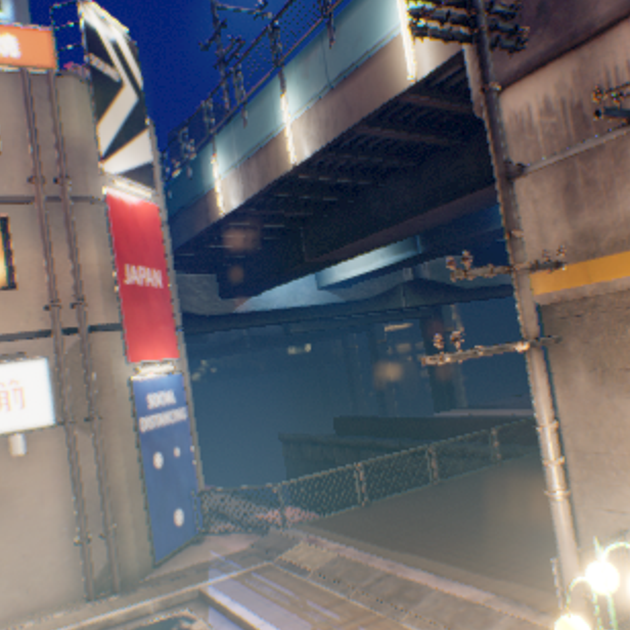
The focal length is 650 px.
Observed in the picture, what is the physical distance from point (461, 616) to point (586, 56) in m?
8.22

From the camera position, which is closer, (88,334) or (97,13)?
(88,334)

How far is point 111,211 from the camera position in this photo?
15.9 metres

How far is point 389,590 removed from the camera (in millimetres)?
11444

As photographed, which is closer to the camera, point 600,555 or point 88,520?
point 600,555

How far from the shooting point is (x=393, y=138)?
616 inches

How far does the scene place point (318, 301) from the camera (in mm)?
34126

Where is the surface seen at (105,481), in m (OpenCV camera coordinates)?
(-4.53, 3.60, 14.27)

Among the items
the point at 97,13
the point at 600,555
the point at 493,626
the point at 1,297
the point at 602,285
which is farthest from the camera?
the point at 97,13

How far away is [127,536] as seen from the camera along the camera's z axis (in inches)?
579

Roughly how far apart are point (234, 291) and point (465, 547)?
19.2 meters

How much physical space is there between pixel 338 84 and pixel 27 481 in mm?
11037

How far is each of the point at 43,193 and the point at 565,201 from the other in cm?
1088

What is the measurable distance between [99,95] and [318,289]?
19.8m

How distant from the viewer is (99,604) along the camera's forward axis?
13.5m

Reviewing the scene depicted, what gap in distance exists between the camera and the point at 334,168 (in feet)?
60.6

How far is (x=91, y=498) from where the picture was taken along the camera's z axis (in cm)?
1444

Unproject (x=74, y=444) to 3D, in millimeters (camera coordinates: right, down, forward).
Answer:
(-5115, 2762, 14067)

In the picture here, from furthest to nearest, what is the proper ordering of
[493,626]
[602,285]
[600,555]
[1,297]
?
[1,297] → [493,626] → [602,285] → [600,555]

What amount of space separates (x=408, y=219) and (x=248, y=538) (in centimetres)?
975

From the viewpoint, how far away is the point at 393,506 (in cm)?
1710

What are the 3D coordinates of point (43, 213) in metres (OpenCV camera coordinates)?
(-5.89, -2.22, 14.36)

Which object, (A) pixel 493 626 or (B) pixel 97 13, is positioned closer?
(A) pixel 493 626
